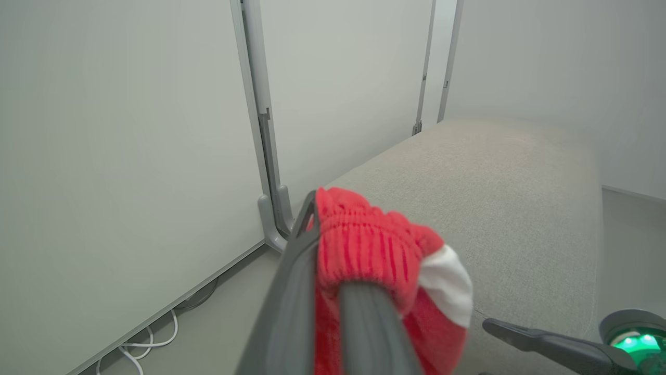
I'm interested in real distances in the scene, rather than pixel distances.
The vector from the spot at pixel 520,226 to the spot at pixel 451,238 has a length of 134 mm.
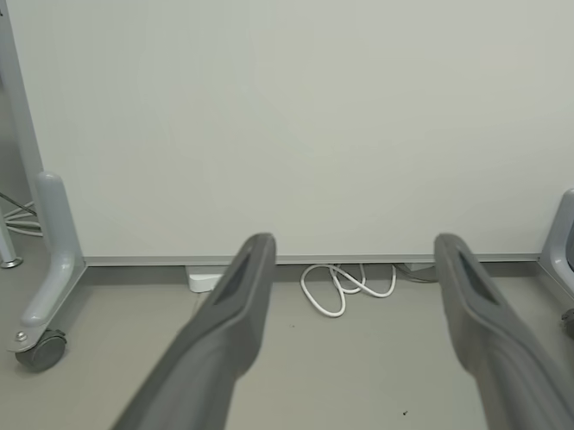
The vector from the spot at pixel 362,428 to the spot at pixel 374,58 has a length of 554 mm.
